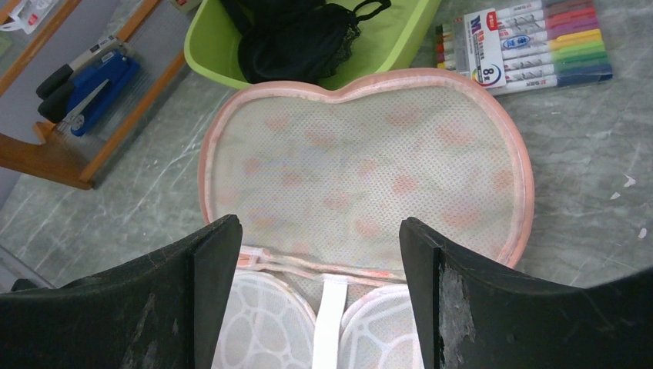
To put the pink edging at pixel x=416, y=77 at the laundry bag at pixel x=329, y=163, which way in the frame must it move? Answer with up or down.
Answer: down
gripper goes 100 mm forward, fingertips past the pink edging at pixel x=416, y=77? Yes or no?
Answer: no
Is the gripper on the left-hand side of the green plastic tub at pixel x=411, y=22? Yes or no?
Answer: yes
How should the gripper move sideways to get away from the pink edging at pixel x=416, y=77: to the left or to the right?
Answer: left
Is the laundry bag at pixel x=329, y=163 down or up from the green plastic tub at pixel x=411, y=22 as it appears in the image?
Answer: down
